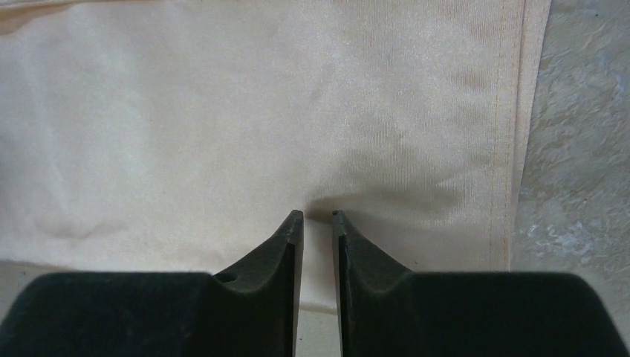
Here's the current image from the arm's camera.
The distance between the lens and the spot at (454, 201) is 0.139 m.
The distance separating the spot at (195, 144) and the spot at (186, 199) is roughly 0.032 m.
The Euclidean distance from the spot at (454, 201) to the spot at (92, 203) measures 0.202 m.
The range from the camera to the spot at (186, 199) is 0.173 m.
